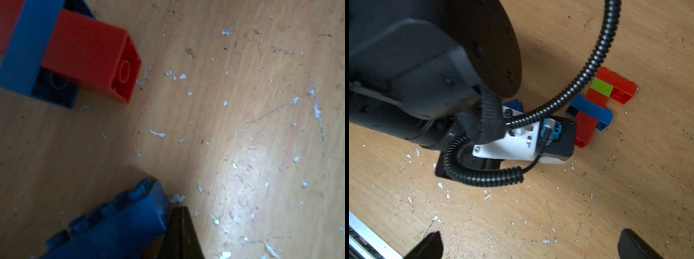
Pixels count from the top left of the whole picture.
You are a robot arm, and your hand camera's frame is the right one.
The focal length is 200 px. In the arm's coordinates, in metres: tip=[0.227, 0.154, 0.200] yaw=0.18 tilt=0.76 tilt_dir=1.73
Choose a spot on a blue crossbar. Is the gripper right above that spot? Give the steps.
Blue crossbar: pixel (591, 111)
Spot straight below the gripper: (524, 210)
Offset right in the picture ≈ 0.095 m
Offset up in the picture ≈ 0.128 m
Picture right, in the arm's axes = (cos(yaw), sin(yaw)) = (cos(0.18), sin(0.18)) = (0.984, 0.179)
Picture up, in the arm's axes = (-sin(yaw), cos(yaw)) = (-0.179, 0.984)
Move = offset right × picture right + offset up × picture up = 0.095 × (0.984, 0.179) + 0.128 × (-0.179, 0.984) = (0.071, 0.143) m
New position = tip + move = (0.227, 0.154) + (0.071, 0.143) = (0.298, 0.297) m
Distance to move = √(0.071² + 0.143²) = 0.160 m
Lined up (within 0.02 m)? 0.160 ≥ 0.02, so no
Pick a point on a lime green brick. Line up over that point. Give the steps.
Lime green brick: pixel (601, 86)
Spot straight below the gripper: (524, 210)
Offset right in the picture ≈ 0.114 m
Offset up in the picture ≈ 0.165 m
Picture right, in the arm's axes = (cos(yaw), sin(yaw)) = (cos(0.18), sin(0.18)) = (0.984, 0.179)
Picture up, in the arm's axes = (-sin(yaw), cos(yaw)) = (-0.179, 0.984)
Move = offset right × picture right + offset up × picture up = 0.114 × (0.984, 0.179) + 0.165 × (-0.179, 0.984) = (0.083, 0.183) m
New position = tip + move = (0.227, 0.154) + (0.083, 0.183) = (0.310, 0.337) m
Distance to move = √(0.083² + 0.183²) = 0.201 m
Lined up already (within 0.02 m)? 0.201 ≥ 0.02, so no
